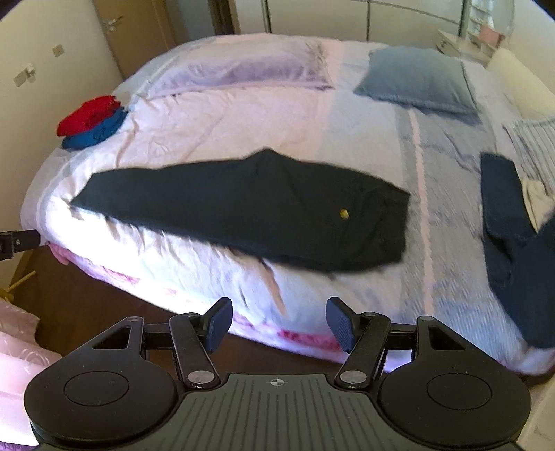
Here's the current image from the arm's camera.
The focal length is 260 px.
which is nearer, pixel (202, 117) or pixel (422, 224)
Pixel (422, 224)
For the log: distance between pixel (301, 314) and pixel (422, 224), in centimeters?
30.1 cm
Give me the difference in range between pixel (414, 51) and pixel (172, 421), the first being farther. Use centimeters.
63.1 cm
Give the depth of pixel (301, 314) relative to the camera. Use centimeters.
43.6 cm
